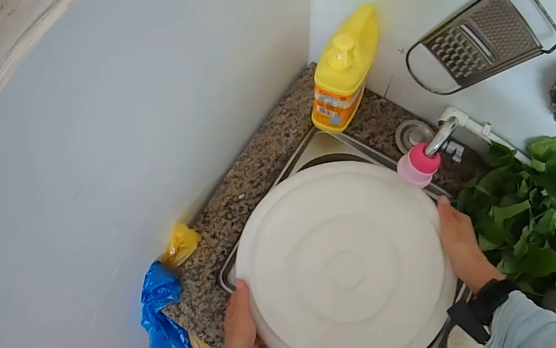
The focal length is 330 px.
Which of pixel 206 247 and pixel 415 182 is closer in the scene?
pixel 415 182

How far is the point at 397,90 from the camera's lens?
1.965ft

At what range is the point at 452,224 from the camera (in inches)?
16.25

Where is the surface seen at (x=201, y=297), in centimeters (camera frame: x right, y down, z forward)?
(-13.8, 20.4, 52.9)

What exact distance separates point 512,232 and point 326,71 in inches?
15.67

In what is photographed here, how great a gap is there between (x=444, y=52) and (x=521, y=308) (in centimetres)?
39.1

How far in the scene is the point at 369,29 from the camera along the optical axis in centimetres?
46.1

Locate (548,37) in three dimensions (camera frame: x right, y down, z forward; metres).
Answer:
(0.328, -0.187, 0.292)

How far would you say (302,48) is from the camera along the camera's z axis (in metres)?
0.619

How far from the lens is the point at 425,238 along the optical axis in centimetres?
42.7

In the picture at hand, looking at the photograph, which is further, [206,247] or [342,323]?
[206,247]

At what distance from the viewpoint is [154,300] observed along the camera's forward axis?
0.516 metres

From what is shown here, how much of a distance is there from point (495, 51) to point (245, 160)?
45.3 cm

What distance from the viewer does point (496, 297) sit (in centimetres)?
32.1

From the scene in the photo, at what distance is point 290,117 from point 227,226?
0.237m

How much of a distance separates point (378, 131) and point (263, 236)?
305 mm

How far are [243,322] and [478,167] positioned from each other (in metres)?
0.498

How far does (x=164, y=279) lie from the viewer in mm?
510

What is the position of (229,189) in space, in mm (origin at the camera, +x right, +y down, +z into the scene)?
(-87, 27, 591)

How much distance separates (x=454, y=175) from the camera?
578 millimetres
